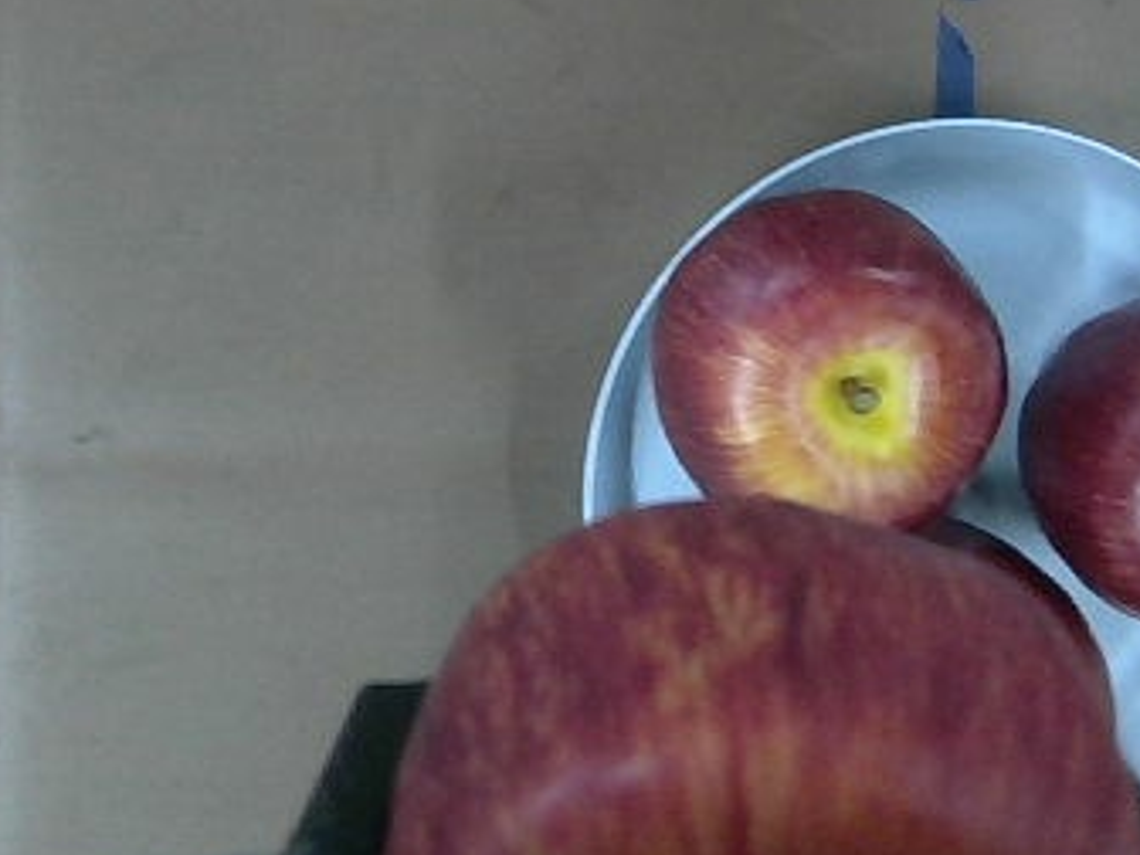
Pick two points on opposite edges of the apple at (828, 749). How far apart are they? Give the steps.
Real size ~ 5.7 cm
Edges: (405, 749), (1117, 749)
Size in the image = 1117 - 405 = 712 px
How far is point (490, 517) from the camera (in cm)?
39.3
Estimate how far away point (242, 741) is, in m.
0.393
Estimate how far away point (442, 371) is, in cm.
38.9
